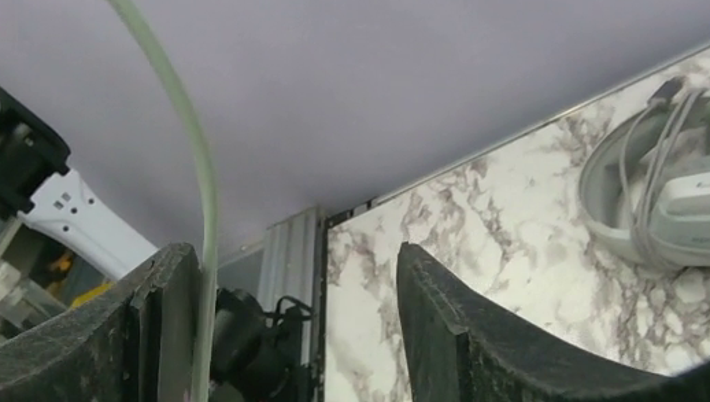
1. Please report the distance between the lens and pixel (513, 137). No need to be exact. Use a full sentence.
The camera is separated from pixel (513, 137) by 77 cm.
2. Is it more than 50 cm from the camera to pixel (233, 236)? Yes or no?
Yes.
3. How far is pixel (222, 345) from where the picture was taken? No need to be exact. Use a full sentence.
The depth of pixel (222, 345) is 59 cm.
4. Estimate the true distance between pixel (624, 317) and pixel (222, 345). No need to be exact. Use a full sentence.
A straight line from pixel (624, 317) to pixel (222, 345) would be 37 cm long.
5. Please report the distance between the lens and pixel (281, 22). No need to be exact. Use a full sentence.
Seen from the camera, pixel (281, 22) lies at a depth of 72 cm.
6. Which is closer: pixel (624, 317), pixel (385, 146)? Use a full sentence.
Checking pixel (624, 317) against pixel (385, 146), the one with less depth is pixel (624, 317).
7. How far off is pixel (233, 386) from whoever took this picture? No need to be exact. Use a full sentence.
Pixel (233, 386) lies at roughly 64 cm from the camera.
8. Straight-line distance, pixel (281, 22) to pixel (385, 146)? No need to be exact. Use a full sentence.
Pixel (281, 22) and pixel (385, 146) are 23 cm apart.
